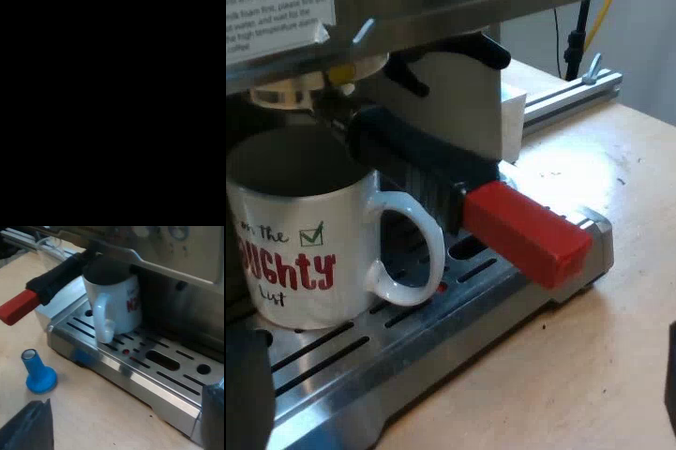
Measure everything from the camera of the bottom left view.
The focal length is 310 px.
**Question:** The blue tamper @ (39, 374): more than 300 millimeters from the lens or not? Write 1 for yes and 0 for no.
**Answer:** 1

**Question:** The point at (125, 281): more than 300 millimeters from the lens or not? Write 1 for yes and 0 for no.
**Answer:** 1

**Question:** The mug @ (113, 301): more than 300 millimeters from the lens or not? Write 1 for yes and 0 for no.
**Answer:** 1

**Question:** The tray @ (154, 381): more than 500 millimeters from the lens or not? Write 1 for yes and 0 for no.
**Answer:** 0

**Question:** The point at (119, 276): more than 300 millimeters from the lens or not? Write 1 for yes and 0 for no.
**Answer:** 1

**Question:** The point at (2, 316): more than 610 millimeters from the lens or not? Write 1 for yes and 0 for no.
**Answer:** 0

